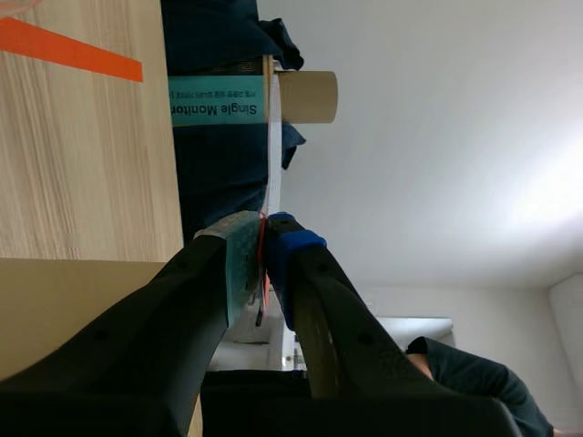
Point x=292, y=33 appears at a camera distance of 929 mm.
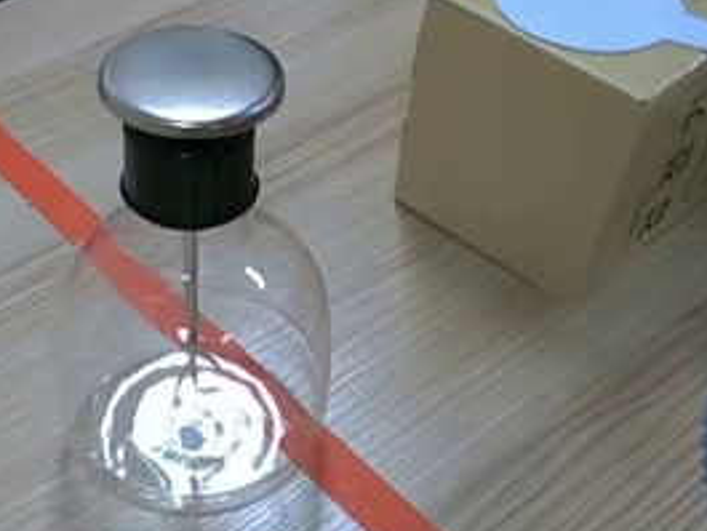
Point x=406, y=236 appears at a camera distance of 461 mm.
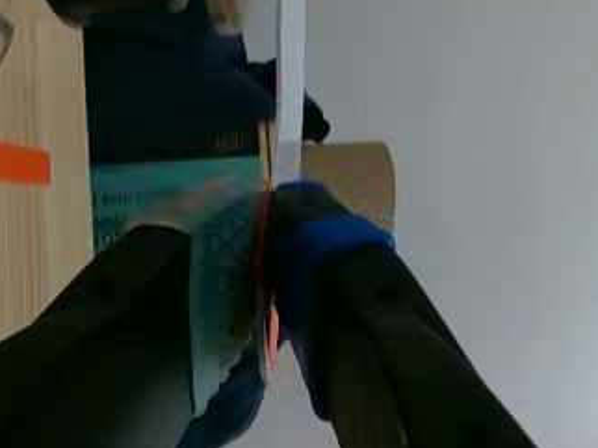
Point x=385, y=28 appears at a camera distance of 1006 mm.
